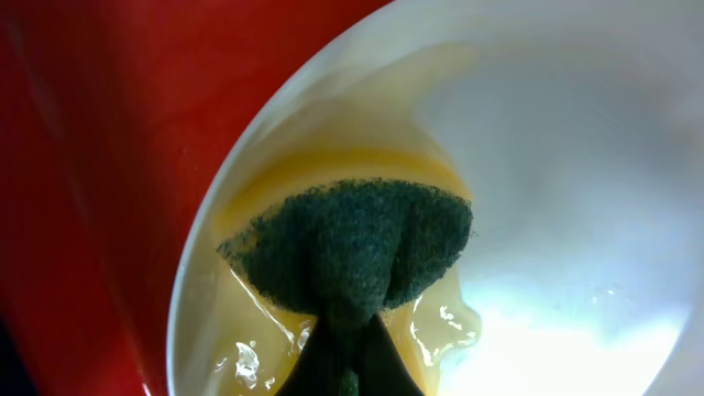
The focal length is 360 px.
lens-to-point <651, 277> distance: 120mm
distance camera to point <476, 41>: 92mm
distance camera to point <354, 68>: 91mm
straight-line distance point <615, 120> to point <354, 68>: 78mm
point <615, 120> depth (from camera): 103mm
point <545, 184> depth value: 105mm
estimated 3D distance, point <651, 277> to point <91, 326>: 174mm
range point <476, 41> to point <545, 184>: 46mm
